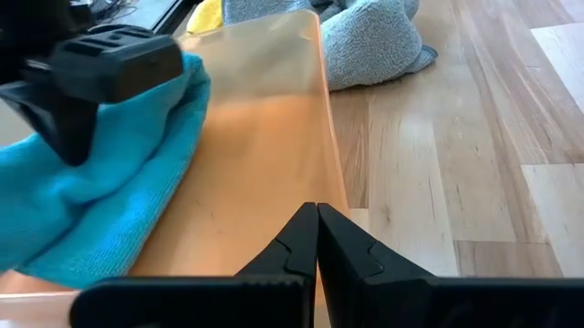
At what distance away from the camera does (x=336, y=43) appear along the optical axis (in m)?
0.225

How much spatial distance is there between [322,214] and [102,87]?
4.72 inches

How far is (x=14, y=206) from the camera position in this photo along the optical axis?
0.506 ft

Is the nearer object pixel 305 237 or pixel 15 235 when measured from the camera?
pixel 305 237

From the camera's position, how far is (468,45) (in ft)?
0.781

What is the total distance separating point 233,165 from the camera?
0.216 m

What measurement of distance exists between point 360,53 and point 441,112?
0.074 m

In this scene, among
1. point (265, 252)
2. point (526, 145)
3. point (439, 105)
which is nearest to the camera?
point (265, 252)

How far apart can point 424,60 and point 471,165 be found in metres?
0.105

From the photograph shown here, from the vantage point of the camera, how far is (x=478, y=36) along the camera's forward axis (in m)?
0.241

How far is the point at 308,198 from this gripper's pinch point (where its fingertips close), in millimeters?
76

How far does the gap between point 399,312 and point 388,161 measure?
15.4cm

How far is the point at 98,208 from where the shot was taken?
17.7 cm

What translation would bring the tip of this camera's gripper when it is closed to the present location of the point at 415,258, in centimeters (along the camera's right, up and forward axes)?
(5.2, -2.8, 4.1)

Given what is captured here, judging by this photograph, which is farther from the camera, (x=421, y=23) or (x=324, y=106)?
(x=421, y=23)

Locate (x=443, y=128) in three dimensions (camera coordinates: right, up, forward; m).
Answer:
(0.099, 0.026, 0.195)

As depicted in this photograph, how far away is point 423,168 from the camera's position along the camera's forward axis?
0.181m

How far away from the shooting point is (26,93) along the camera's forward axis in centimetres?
14.6

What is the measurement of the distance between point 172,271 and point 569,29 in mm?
329

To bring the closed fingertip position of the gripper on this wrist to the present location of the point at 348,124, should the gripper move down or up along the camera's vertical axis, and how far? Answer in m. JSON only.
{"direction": "up", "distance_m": 0.050}

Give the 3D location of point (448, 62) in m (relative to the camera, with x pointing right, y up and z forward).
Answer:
(0.122, 0.082, 0.232)

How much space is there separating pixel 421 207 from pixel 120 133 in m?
0.185

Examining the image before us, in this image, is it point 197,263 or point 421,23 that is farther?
point 421,23

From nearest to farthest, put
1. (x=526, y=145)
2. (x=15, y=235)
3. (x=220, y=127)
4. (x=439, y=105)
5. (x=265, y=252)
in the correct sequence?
(x=265, y=252) < (x=15, y=235) < (x=526, y=145) < (x=439, y=105) < (x=220, y=127)

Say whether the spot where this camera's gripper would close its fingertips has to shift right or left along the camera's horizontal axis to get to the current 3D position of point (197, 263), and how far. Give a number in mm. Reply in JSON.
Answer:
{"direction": "left", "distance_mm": 67}

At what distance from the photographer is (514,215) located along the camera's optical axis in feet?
0.499

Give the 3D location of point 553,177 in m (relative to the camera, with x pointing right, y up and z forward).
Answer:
(0.141, -0.006, 0.159)
